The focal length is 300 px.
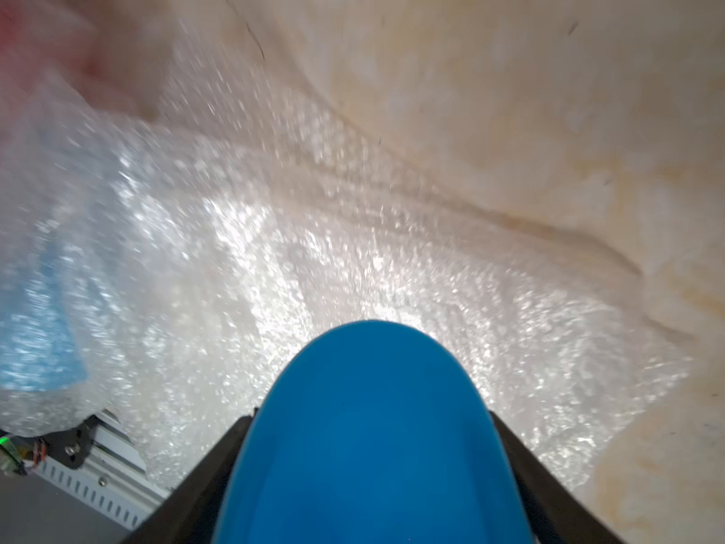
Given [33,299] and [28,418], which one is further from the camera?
[28,418]

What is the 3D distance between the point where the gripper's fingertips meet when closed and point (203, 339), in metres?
0.161

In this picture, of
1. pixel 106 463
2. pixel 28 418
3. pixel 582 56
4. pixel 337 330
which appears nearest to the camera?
pixel 337 330

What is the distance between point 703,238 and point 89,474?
608 millimetres

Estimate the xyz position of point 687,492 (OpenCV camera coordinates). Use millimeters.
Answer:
(270, 171, 255)

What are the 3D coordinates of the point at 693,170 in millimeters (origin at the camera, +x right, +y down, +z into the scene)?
(219, -63, 201)

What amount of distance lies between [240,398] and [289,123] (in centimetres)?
19.7

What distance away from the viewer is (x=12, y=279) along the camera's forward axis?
0.612ft

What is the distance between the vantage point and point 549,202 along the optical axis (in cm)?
21.7

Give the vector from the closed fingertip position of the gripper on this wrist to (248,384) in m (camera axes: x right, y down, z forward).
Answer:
(-0.087, 0.030, 0.135)

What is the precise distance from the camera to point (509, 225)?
0.220 meters

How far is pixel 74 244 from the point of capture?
0.605ft

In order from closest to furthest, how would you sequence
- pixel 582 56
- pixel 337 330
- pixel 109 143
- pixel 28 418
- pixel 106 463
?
1. pixel 337 330
2. pixel 109 143
3. pixel 582 56
4. pixel 28 418
5. pixel 106 463

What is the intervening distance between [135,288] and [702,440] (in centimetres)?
43.3

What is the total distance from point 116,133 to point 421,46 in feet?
0.631

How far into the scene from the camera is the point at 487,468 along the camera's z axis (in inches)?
2.76

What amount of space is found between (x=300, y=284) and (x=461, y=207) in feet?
0.426

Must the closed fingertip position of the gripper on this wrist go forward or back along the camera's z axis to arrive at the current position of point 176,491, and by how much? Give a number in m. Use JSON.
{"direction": "back", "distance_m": 0.036}

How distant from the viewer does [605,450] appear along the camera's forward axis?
255 mm

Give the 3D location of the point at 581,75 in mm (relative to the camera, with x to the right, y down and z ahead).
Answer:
(143, -119, 197)

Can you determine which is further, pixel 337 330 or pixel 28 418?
pixel 28 418

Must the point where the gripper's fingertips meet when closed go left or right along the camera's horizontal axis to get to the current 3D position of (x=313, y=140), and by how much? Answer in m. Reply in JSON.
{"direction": "left", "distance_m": 0.037}

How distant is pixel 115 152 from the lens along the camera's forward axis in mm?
166

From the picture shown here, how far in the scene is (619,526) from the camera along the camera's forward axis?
271 millimetres

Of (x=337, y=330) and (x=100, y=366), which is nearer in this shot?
(x=337, y=330)

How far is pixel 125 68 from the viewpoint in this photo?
9.24 inches

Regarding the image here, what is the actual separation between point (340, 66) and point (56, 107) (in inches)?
6.77
